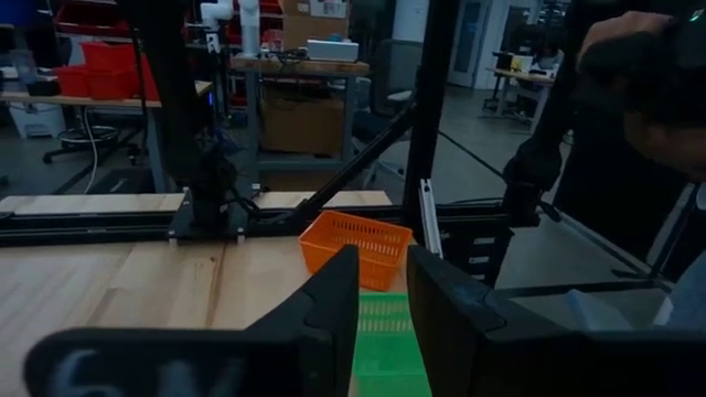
- I'm wondering how far point x=395, y=321 is from point x=598, y=272. In centimeters, please.
- about 243.5 cm
- Looking at this photo, what's the depth of point x=392, y=249? In centimeters, please.
- about 61.2 cm
- How far does point x=247, y=75 lie from the point of view of this shot? In centimeters, please.
- about 216.3 cm
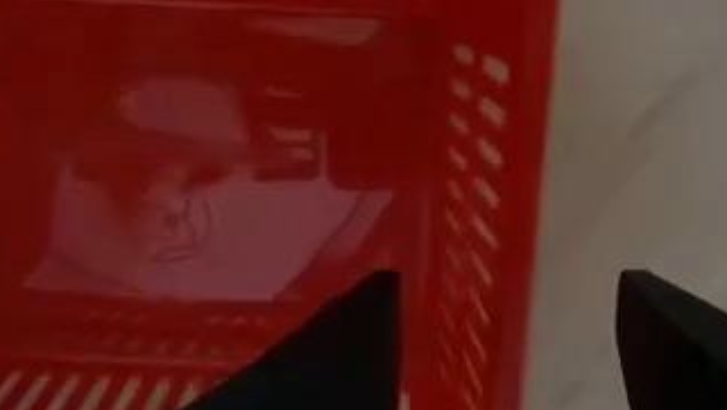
- I'm wondering how far point x=245, y=315 is from point x=687, y=44. In centimeters, please.
- about 12.8 cm
- Looking at this photo, what's the depth of point x=687, y=44? In centimeters, please.
- about 17.0 cm
- How far does point x=460, y=150 lie from the point of view of this shot? In centimeters, please.
- about 16.0 cm
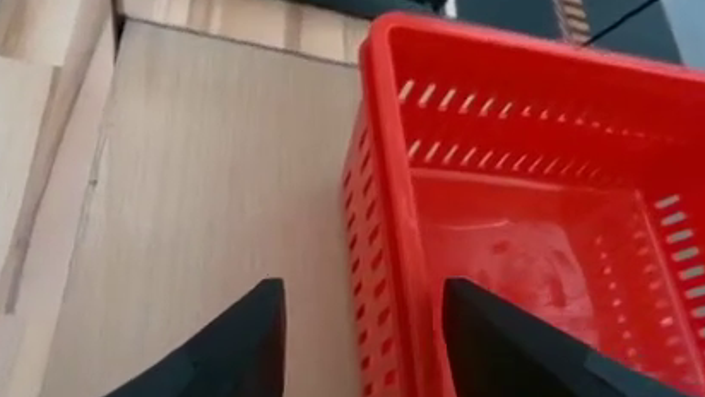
- I'm wondering how far point x=159, y=110 is from point x=148, y=108. In centimeters, please.
- about 0.4 cm
- Looking at this photo, what's the depth of point x=134, y=245? In centimeters, please.
- about 16.1 cm
- How far does point x=159, y=110 lie from the point of view of this shot? In centimeters, please.
- about 18.4 cm
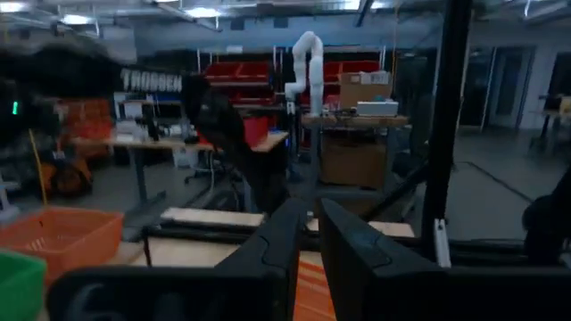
- I'm wondering how far point x=484, y=60 is from point x=224, y=35. In centimeters, please.
- about 491.6 cm
- Looking at this photo, what's the depth of point x=136, y=71? In centimeters, please.
- about 37.9 cm
- How far does point x=83, y=260 lie from the point of view of this shot? In centimeters, please.
- about 39.7 cm
